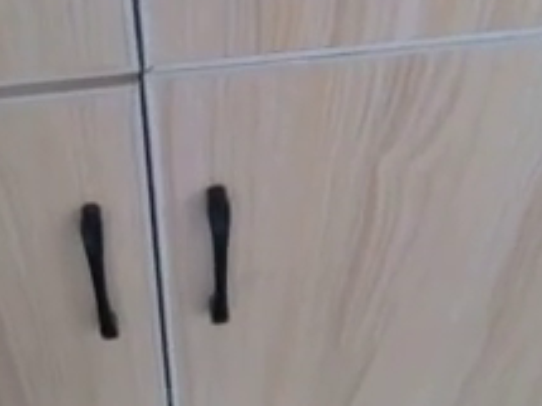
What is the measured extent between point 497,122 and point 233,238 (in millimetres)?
169

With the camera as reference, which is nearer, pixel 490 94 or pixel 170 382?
pixel 490 94

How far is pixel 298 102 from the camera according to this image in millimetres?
433

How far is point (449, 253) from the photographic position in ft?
1.910

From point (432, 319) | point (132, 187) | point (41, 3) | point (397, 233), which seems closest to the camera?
point (41, 3)

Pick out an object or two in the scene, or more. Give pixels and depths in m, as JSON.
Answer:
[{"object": "cabinet doors", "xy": [404, 278], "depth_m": 0.594}]

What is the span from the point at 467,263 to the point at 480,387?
216 millimetres

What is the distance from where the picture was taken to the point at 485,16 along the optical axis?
41.4 cm

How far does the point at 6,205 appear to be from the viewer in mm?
445

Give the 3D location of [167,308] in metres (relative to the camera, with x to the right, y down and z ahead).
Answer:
(-0.071, 0.072, 0.564)

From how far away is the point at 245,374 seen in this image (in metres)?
0.663

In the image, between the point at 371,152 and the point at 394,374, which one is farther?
the point at 394,374

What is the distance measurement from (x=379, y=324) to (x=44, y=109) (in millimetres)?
338

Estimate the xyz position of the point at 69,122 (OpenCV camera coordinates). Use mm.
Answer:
(-101, -40, 407)

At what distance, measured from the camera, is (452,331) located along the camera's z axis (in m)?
0.671

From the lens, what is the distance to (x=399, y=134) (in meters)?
0.471

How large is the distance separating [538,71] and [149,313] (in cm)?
28.8

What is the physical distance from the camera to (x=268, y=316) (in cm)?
59.7
